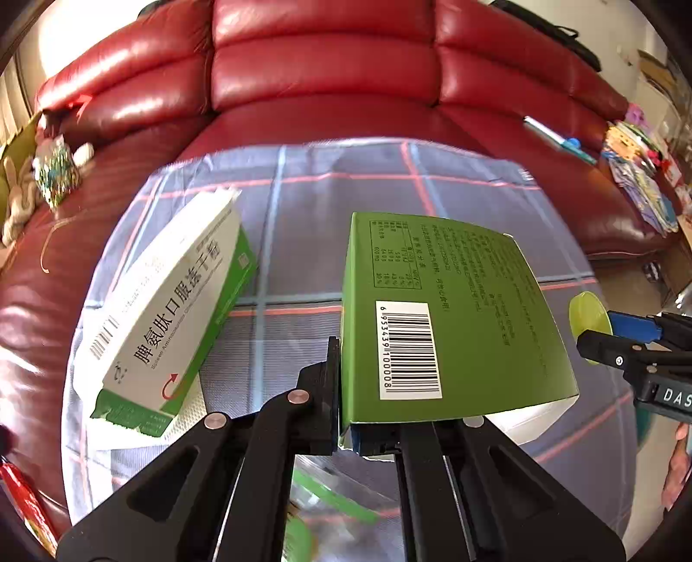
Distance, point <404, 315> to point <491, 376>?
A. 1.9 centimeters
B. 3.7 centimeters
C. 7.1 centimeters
B.
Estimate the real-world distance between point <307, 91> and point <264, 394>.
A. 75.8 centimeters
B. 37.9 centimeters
A.
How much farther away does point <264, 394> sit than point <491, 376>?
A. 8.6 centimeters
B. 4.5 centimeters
A.
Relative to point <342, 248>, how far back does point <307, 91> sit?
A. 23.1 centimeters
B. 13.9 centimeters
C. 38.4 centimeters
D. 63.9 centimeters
C.
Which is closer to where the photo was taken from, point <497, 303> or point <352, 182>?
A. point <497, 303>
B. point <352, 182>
A.
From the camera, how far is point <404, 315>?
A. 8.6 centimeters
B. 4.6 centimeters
A.
